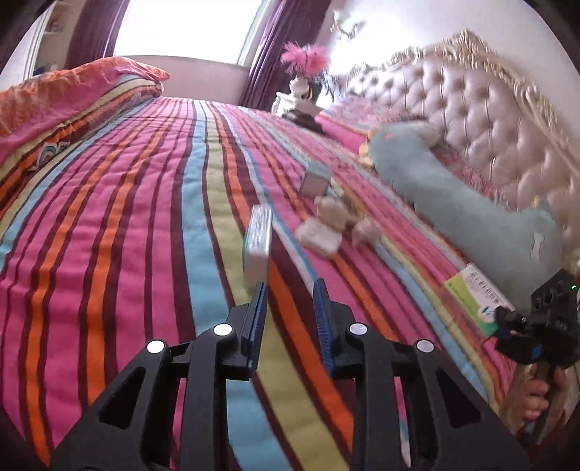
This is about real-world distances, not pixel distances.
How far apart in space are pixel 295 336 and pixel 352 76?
5.771 feet

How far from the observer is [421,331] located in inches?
8.68

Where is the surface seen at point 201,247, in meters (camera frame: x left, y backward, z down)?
(0.091, -0.219, 0.012)

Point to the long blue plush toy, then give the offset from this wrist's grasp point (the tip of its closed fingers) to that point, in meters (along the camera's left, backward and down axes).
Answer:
(468, 203), offset (-0.549, -0.382, -0.136)

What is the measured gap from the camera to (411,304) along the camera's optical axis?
0.253 metres

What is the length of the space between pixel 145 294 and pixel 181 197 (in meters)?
0.157

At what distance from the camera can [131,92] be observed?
1.535 ft

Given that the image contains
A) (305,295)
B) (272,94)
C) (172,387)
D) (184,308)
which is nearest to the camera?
(172,387)

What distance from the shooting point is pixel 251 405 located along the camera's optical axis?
0.118 meters

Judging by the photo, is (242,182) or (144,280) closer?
(144,280)

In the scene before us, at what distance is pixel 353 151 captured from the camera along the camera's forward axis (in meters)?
0.987

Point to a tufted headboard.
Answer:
(482, 101)

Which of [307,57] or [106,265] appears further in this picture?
[307,57]

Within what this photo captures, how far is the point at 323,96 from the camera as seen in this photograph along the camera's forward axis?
1.762m

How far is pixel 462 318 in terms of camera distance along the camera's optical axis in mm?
265

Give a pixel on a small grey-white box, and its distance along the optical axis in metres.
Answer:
(316, 179), 0.384 metres

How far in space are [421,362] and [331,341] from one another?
0.124 ft

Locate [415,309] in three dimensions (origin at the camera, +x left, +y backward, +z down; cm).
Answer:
(-16.7, -24.8, 9.6)

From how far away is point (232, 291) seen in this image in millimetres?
192

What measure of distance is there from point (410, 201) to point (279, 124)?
2.177 ft
